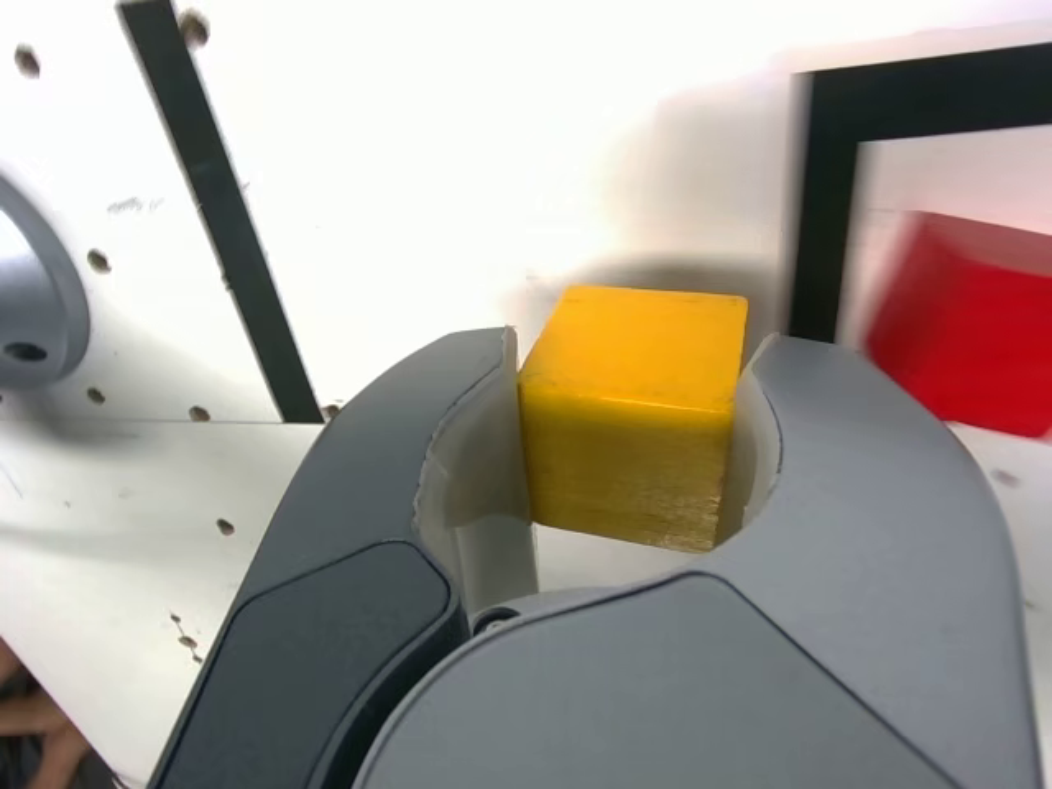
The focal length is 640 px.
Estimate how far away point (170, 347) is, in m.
0.26
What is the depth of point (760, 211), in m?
0.18
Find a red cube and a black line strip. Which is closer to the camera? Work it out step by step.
Red cube: at (962, 324), depth ≈ 14.5 cm
Black line strip: at (293, 385), depth ≈ 25.2 cm
Compare the depths: 14.5 < 25.2
Closer: red cube
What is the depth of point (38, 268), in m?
0.23
